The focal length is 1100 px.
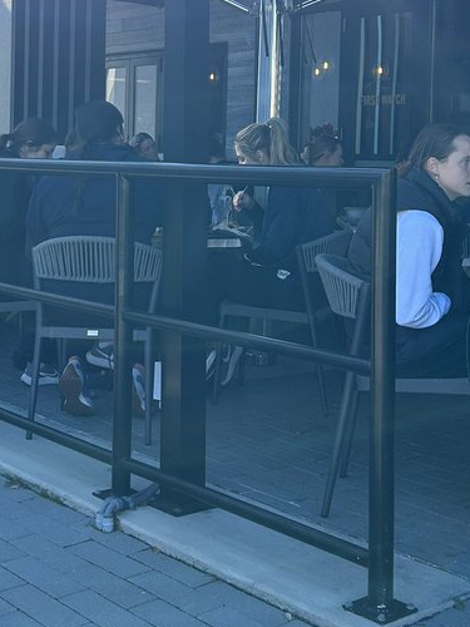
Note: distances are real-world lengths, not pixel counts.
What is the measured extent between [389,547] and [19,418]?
1946 millimetres

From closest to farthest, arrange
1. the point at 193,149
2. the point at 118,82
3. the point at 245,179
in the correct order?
the point at 245,179, the point at 193,149, the point at 118,82

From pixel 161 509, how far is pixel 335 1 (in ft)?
21.6

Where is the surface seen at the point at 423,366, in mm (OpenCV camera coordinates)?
(625, 171, 3765)

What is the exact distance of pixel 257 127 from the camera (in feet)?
19.0

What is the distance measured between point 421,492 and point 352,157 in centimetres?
563

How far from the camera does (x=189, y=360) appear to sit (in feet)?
12.9

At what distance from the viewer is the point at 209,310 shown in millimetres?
4682

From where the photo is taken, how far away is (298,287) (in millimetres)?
5312

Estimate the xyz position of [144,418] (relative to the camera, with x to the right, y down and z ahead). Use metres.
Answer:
(-0.41, 0.47, 5.12)

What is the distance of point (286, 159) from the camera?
5707 mm

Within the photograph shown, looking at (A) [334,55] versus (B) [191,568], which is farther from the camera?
(A) [334,55]

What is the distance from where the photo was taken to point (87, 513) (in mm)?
3945

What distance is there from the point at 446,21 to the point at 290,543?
6.08 m

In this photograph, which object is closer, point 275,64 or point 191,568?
point 191,568

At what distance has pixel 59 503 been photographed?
408 centimetres

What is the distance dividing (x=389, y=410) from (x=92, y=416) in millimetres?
2555

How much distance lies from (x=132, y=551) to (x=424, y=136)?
1.78 m

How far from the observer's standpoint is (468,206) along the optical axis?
4.78 metres

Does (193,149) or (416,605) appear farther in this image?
(193,149)

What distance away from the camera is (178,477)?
12.7ft

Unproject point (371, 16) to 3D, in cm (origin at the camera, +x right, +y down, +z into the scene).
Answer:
(118, -255, 931)

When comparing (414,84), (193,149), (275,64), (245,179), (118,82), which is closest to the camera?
(245,179)
